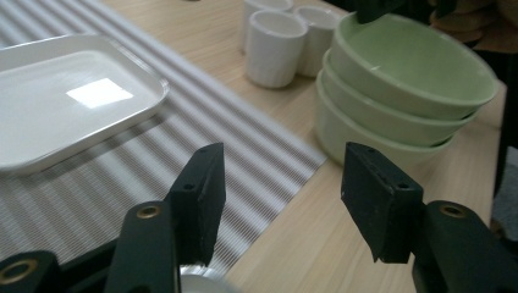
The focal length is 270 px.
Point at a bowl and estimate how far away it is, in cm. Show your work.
Pixel: (411, 130)
Opposite edges: (318, 77), (451, 135)
Size in pixels = √((451 − 318)² + (135 − 77)²) = 145 px
Real size ≈ 11.0 cm
Depth = focal length × real size / size in pixels = 270 × 11.0 / 145 = 20.5 cm
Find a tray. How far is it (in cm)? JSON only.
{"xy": [81, 89], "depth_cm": 26.0}
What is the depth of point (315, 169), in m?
0.245
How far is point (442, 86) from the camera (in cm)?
23.9
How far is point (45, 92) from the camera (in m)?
0.250
